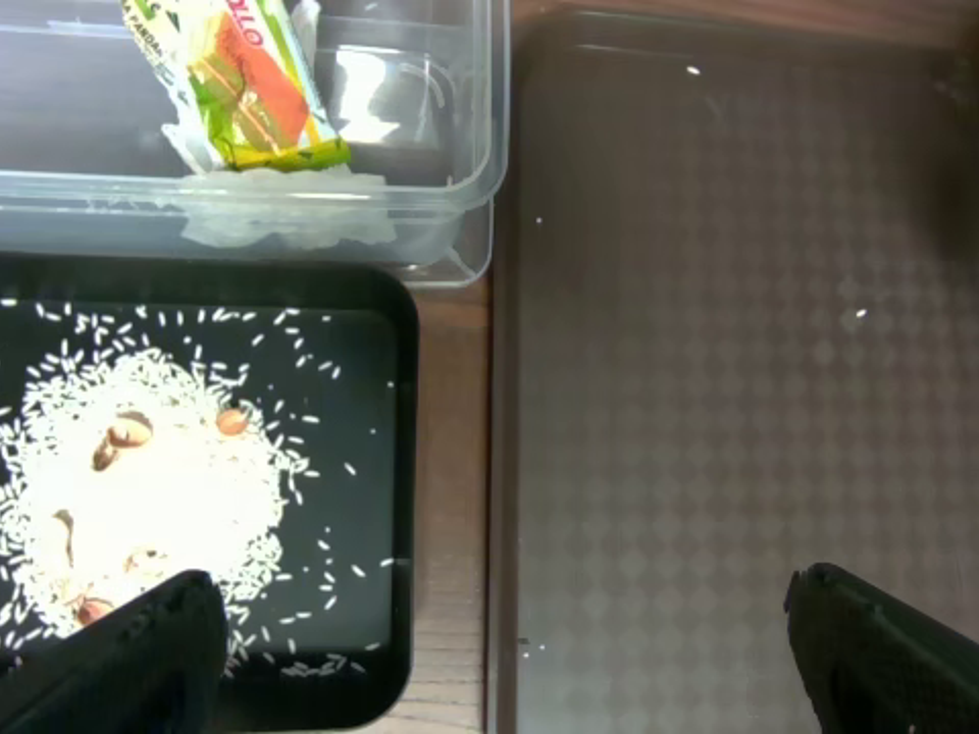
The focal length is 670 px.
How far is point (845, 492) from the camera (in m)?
0.34
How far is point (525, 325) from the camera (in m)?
0.33
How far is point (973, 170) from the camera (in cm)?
37.7
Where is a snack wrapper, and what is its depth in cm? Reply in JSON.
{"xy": [219, 43], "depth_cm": 25.0}
